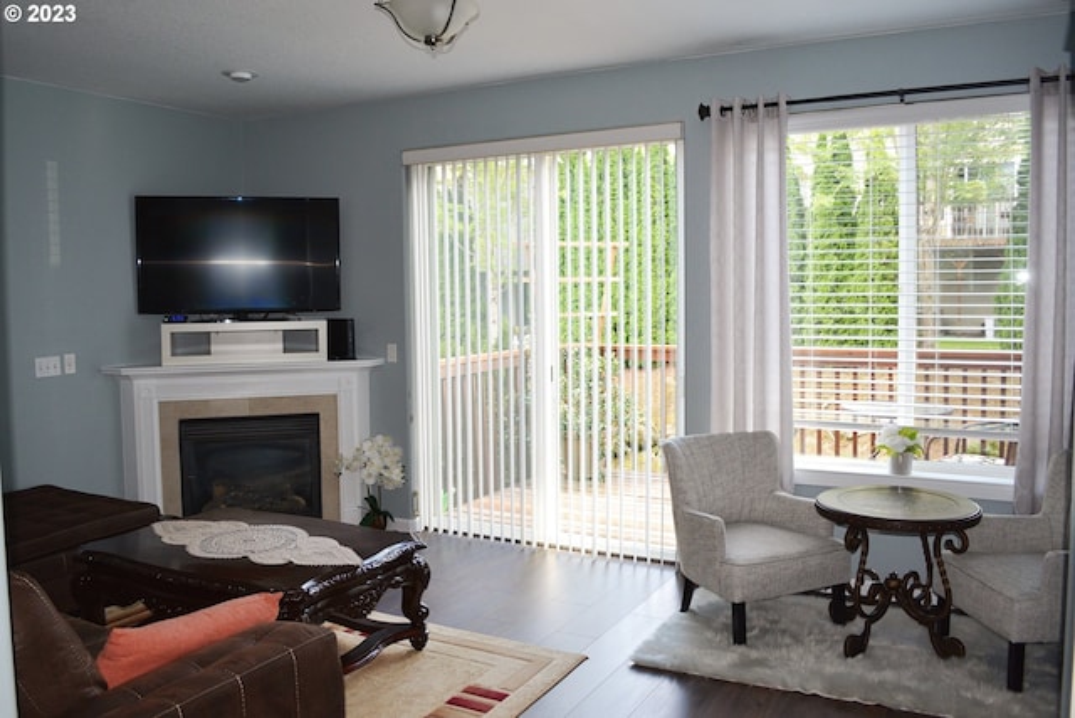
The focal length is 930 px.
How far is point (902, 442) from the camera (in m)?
4.137
